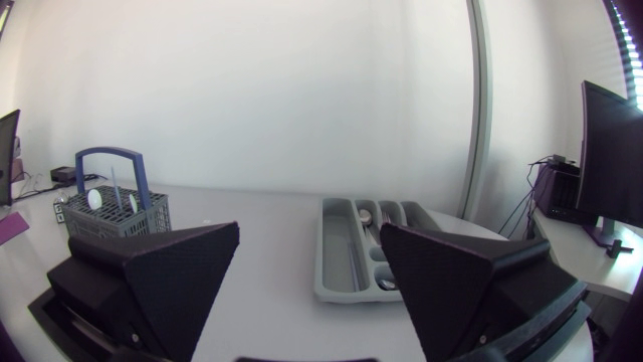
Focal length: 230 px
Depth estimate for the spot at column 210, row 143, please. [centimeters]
Looks like 77.6 cm.
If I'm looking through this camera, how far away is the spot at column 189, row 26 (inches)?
I'd estimate 26.5 in.
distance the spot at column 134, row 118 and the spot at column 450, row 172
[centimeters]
Close to 136.3 cm.
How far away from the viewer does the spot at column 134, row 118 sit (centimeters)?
Maybe 73.4 cm.
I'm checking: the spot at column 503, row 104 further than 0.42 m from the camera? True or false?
True
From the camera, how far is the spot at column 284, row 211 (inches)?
25.6 in or so.
